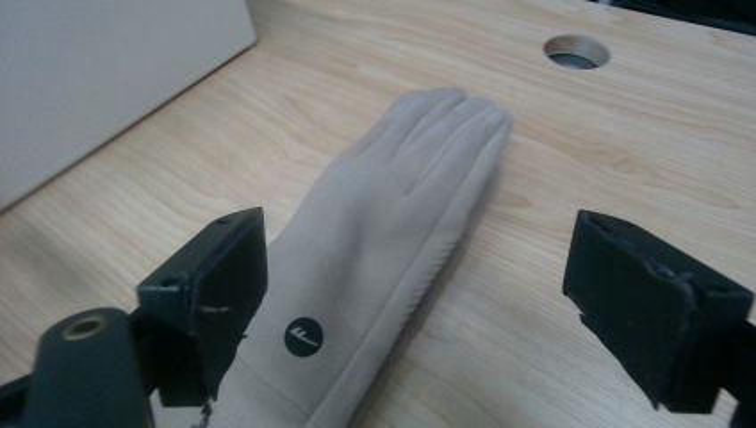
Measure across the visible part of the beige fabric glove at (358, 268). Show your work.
Physical size ≈ 7.1 cm
Edge pixels: (287, 225), (416, 304)
Size in the image = √((416 − 287)² + (304 − 225)²) = 151 px
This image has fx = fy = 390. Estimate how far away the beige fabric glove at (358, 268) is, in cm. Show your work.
Distance from the camera = focal length × physical size / size in the image = 390 × 7.1 / 151 = 18.3 cm
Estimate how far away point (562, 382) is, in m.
0.16
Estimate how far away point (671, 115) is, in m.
0.26
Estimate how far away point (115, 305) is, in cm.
19.8
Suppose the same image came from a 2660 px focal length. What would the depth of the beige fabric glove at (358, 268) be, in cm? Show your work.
Distance from the camera = focal length × physical size / size in the image = 2660 × 7.1 / 151 = 125.1 cm
